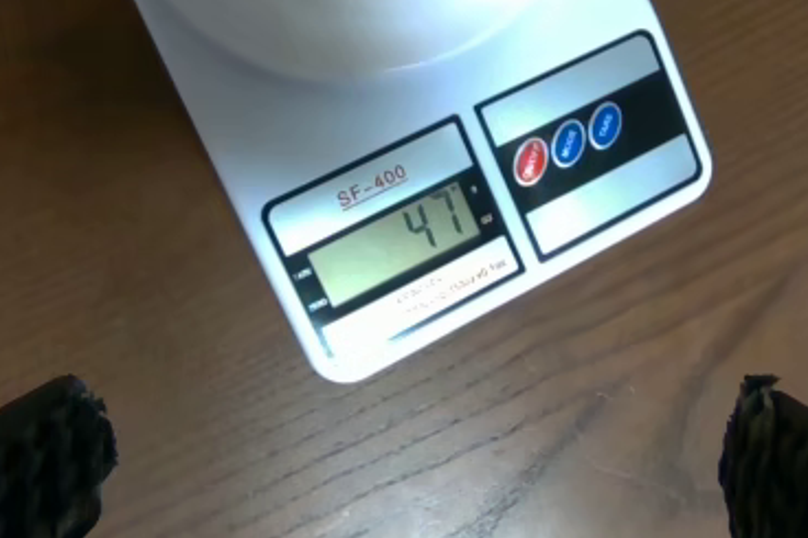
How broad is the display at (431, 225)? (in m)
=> roughly 0.018 m
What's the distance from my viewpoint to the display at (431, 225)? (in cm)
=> roughly 22.7 cm
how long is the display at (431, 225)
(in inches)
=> roughly 2.0 in
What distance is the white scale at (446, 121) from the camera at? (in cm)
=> roughly 22.6 cm
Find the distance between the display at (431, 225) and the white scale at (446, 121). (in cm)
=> roughly 3.3 cm
